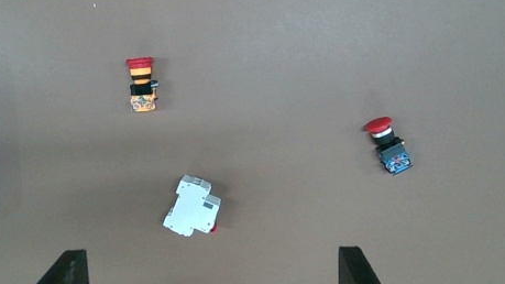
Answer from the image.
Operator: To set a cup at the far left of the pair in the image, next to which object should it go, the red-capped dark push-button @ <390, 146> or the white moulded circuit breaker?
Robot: the white moulded circuit breaker
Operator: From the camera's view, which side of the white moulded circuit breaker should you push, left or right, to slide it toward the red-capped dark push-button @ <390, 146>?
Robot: left
